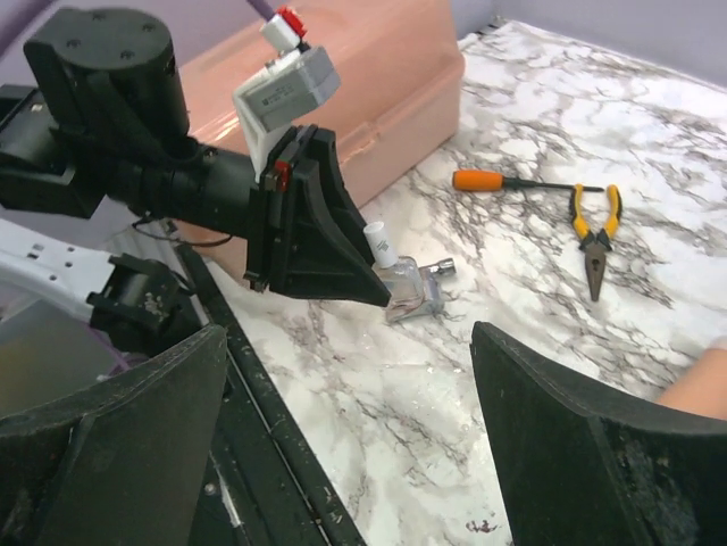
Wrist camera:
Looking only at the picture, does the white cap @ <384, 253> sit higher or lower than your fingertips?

higher

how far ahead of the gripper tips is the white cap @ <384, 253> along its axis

13.6 cm

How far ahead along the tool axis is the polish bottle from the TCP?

13.1 cm

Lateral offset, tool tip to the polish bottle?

right by 3.0 cm

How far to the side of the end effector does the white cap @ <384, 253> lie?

right by 2.0 cm

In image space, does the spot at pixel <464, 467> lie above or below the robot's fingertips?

below

